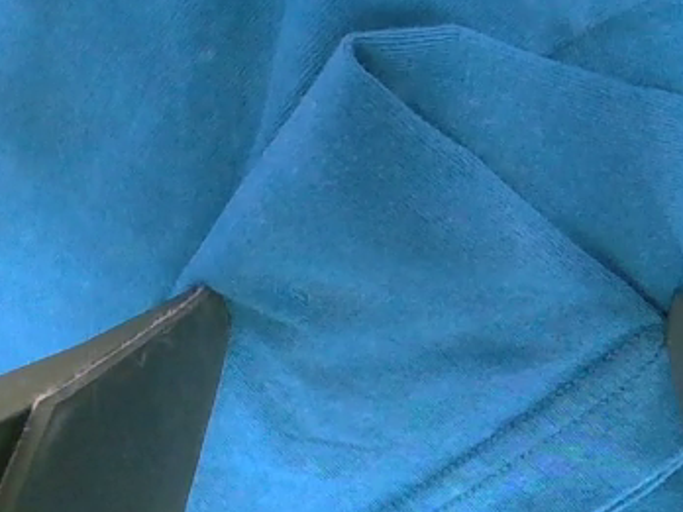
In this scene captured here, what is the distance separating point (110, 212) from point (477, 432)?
0.081m

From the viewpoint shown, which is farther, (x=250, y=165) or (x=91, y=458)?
(x=250, y=165)

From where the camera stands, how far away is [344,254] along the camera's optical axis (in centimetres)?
13.8

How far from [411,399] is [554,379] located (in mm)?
27

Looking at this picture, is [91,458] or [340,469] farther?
[340,469]

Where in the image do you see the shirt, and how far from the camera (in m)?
(413,48), 0.127 m

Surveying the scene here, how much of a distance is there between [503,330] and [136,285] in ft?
0.234

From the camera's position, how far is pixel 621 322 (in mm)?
134

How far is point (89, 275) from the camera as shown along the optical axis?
6.17 inches

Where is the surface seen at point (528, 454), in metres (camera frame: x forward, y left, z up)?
(0.144, -0.036, -0.038)

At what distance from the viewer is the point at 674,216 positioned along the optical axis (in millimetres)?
125

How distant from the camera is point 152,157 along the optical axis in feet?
0.480

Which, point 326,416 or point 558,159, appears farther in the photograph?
point 326,416

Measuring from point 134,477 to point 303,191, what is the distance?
52 millimetres

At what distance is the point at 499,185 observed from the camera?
0.131 metres

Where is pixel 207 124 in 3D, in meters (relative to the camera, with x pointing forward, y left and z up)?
(0.143, 0.024, 0.024)

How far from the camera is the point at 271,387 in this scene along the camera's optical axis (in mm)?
155

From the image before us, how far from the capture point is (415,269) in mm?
137
